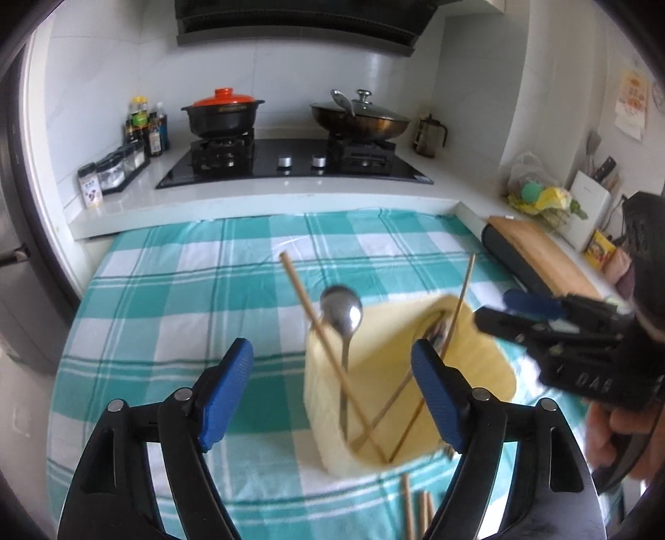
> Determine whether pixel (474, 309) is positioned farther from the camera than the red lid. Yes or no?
no
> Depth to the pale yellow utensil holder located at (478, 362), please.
approximately 20.4 cm
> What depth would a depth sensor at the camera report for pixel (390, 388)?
approximately 26.8 cm
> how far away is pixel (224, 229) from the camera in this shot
approximately 47.5 cm
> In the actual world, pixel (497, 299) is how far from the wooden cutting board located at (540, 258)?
approximately 15.4 cm
